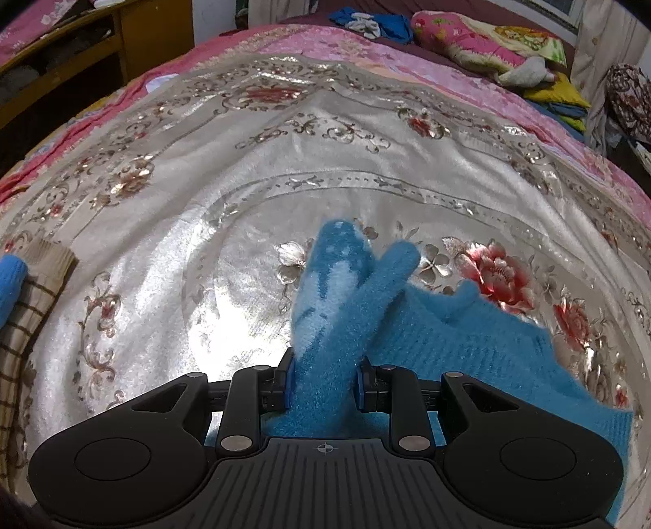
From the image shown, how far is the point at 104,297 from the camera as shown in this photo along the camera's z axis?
0.23m

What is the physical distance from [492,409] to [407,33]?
1.69 meters

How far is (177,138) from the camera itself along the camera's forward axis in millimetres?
372

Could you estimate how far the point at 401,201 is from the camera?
0.34 m

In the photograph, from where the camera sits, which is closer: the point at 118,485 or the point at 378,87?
the point at 118,485

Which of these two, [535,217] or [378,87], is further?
[378,87]

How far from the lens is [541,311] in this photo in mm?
286

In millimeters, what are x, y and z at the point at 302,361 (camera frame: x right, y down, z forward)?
(-9, 31, 114)

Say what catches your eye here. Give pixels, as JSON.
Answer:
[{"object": "blue fuzzy garment", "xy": [468, 338]}]

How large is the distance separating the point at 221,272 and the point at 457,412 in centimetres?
23.0

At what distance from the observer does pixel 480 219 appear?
0.35 metres

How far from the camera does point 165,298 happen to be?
0.24m

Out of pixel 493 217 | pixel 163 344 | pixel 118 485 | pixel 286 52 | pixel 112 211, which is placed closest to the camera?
pixel 118 485

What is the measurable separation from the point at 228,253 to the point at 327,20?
1770 mm

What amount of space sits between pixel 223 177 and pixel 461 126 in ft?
1.43

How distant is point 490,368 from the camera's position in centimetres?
16.5

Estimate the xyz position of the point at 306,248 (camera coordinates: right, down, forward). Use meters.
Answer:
(-0.019, -0.031, 0.284)

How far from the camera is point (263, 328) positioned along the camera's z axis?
0.778 ft
